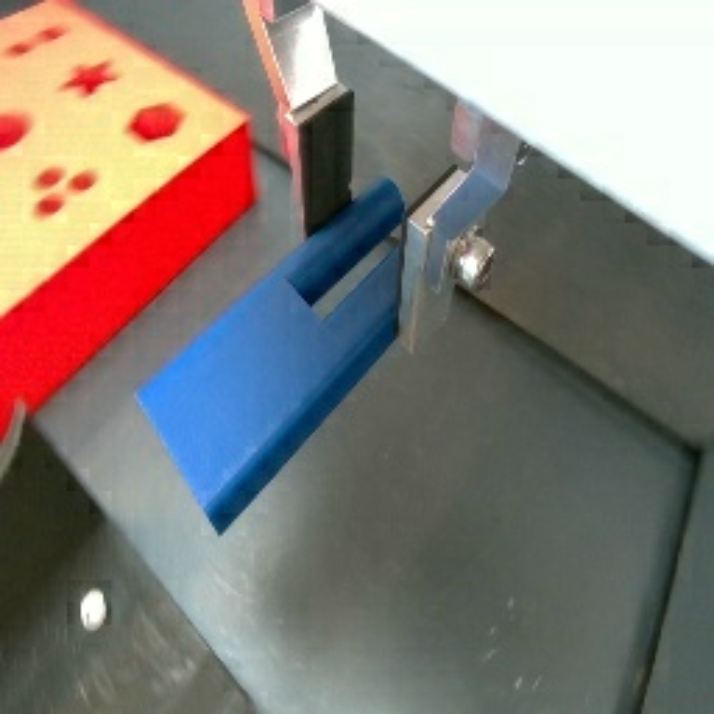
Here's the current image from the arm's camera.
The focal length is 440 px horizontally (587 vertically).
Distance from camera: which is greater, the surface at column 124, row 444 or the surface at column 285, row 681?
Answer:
the surface at column 124, row 444
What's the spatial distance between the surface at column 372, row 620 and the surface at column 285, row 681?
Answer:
around 4.1 centimeters
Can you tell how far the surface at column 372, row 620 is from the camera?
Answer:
around 19.1 centimeters
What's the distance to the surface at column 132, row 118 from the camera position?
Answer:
around 28.0 centimeters
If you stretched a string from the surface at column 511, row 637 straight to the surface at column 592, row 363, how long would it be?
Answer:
around 12.4 centimeters
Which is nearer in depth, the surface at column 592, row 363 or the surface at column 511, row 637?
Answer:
the surface at column 511, row 637
